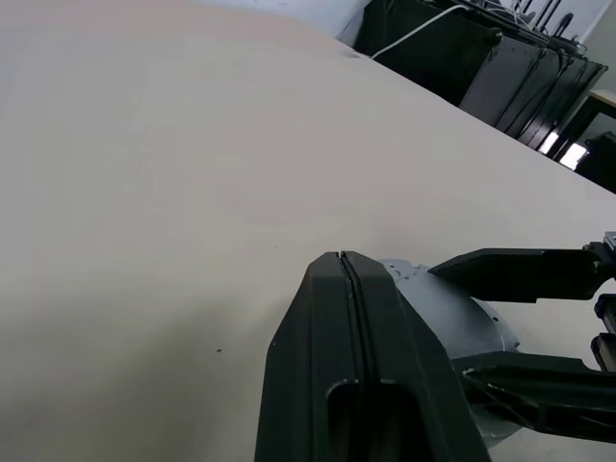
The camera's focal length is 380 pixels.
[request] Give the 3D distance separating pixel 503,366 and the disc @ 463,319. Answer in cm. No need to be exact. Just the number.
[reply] 5
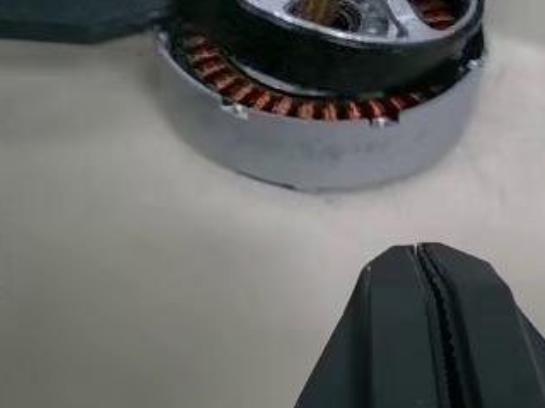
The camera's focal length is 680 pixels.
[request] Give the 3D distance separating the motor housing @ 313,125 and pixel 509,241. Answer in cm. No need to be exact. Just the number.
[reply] 6
